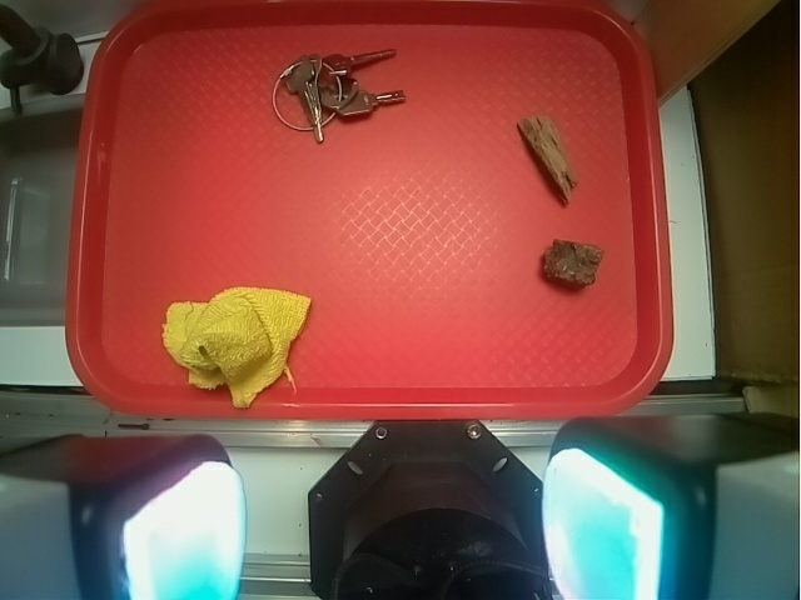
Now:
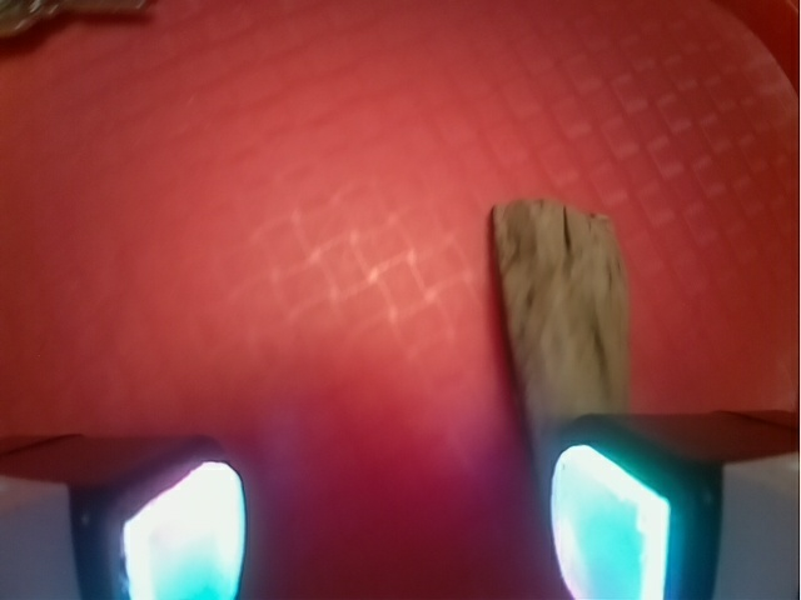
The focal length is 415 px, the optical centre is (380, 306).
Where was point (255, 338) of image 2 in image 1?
[466, 174]
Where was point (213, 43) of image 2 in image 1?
[423, 101]
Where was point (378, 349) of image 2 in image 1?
[498, 168]
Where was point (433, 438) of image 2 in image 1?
[520, 185]
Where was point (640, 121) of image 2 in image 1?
[550, 84]
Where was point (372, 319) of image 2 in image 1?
[494, 161]
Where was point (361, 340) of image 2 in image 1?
[493, 167]
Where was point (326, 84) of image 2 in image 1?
[459, 104]
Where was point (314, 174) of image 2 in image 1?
[465, 129]
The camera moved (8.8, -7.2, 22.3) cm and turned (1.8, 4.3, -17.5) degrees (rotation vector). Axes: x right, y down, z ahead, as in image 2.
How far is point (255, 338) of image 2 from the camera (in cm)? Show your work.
Match in image 1: (466, 174)
Lens distortion: small
Without the rotation = (466, 174) rotated by (-1.8, -4.3, 17.5) degrees = (467, 216)
Disparity in x = 467 − 255 = 212 px
Pixels from centre = 467 − 380 = 87 px
Depth = (focal length × move right − pixels from centre × move ahead) / disparity = (415 × 8.8 − 87 × 22.3) / 212 = (3652 − 1940.1) / 212 = 1711.9 / 212 = 8.1 cm
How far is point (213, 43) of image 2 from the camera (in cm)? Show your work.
Match in image 1: (423, 101)
Lens distortion: too large to triangulate
Depth by eye ≈ 8.5 cm
